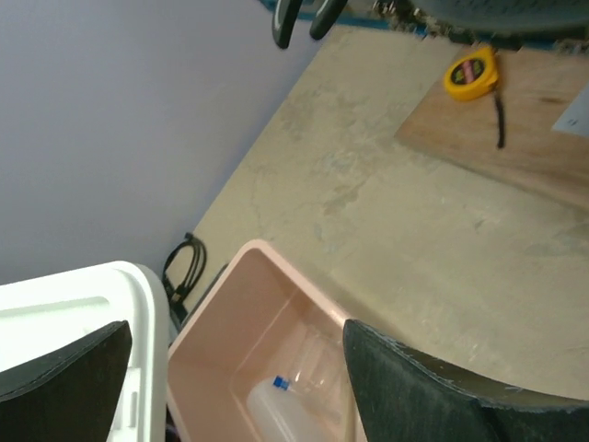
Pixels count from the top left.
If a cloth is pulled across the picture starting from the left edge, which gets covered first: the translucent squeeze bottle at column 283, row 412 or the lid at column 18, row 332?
The lid
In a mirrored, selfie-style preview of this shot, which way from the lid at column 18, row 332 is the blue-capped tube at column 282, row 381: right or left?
Left
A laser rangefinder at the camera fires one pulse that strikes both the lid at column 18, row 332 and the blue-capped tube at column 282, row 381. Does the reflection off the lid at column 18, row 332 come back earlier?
Yes
